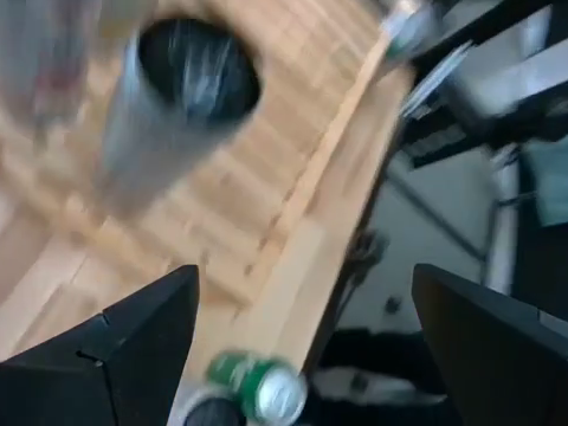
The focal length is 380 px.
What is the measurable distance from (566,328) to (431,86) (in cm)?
76.9

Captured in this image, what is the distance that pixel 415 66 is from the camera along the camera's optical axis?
0.777 metres

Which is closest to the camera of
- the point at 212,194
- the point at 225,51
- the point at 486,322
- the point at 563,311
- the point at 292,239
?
the point at 486,322

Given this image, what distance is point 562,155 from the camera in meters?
2.206

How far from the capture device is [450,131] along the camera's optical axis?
86.7 cm

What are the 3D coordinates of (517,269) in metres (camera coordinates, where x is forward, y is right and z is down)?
(2.130, 1.288, 0.310)

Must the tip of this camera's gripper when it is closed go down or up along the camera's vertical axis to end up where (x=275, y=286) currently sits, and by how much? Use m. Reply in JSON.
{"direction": "down", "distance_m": 0.082}

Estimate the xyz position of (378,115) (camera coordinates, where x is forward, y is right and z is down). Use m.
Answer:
(0.723, 0.176, -0.183)

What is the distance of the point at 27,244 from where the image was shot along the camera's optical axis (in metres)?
0.381

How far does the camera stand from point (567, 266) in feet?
6.305

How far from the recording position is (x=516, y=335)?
0.224 ft

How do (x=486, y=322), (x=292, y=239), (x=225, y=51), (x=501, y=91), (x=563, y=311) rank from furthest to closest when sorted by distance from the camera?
1. (x=563, y=311)
2. (x=501, y=91)
3. (x=292, y=239)
4. (x=225, y=51)
5. (x=486, y=322)

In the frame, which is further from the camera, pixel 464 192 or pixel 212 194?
pixel 464 192

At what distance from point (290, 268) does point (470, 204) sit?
211.2 cm

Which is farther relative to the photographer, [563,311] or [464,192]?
[464,192]

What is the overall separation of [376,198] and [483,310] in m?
0.615

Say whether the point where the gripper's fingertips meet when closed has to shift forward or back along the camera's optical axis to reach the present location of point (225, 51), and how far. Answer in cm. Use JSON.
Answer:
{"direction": "forward", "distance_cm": 7.2}

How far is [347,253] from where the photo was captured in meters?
0.613

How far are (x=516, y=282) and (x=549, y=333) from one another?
236.8 cm

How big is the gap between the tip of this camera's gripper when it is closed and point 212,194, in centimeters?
30.8

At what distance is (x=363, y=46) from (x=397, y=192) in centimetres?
158.5

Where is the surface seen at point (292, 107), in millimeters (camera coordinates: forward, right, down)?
(396, 9, -109)

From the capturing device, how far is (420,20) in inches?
23.08

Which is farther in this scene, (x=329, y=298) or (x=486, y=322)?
(x=329, y=298)

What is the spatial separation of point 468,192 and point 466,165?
182 mm

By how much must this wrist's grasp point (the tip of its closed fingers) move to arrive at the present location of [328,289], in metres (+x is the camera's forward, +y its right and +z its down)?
(0.468, 0.059, 0.095)

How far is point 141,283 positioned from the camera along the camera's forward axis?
0.436 metres
